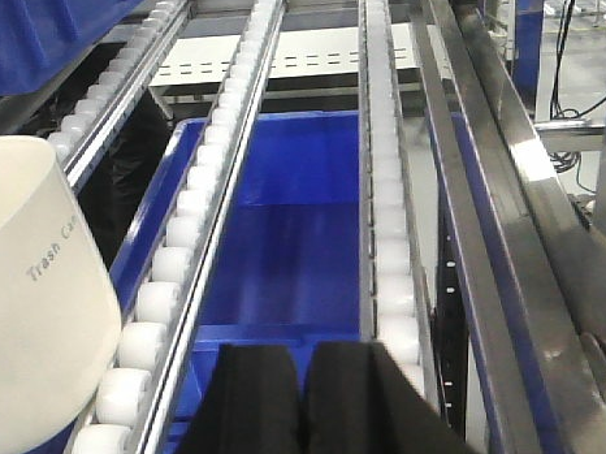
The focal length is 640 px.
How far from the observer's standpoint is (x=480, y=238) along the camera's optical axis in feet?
1.469

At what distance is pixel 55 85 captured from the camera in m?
0.689

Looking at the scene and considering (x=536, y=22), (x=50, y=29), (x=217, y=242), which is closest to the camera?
(x=217, y=242)

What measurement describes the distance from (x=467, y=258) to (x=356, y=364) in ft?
1.126

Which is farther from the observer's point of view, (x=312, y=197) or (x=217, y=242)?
(x=312, y=197)

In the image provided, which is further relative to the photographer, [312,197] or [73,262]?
[312,197]

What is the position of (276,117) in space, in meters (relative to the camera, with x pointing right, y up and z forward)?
(-0.041, 0.168, 0.985)

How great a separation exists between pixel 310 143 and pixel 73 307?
0.715 m

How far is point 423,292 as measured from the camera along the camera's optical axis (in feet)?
1.281

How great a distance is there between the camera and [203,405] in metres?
0.095

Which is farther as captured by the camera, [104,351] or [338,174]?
[338,174]

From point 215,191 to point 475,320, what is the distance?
8.82 inches

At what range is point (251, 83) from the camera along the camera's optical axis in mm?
661

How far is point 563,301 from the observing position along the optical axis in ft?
1.166

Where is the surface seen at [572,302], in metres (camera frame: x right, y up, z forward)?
(0.146, -0.041, 0.354)

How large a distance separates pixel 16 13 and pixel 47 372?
0.401m

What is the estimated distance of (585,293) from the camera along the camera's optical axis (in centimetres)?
32.8

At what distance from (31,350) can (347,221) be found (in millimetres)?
726

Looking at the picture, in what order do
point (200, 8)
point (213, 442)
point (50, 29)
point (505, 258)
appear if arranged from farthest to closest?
point (200, 8), point (50, 29), point (505, 258), point (213, 442)

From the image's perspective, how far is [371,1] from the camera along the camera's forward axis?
79.8cm

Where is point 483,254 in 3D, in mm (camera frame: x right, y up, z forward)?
(121, -18, 434)

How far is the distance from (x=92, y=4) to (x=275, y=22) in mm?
226

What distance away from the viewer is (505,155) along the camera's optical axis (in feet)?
1.588
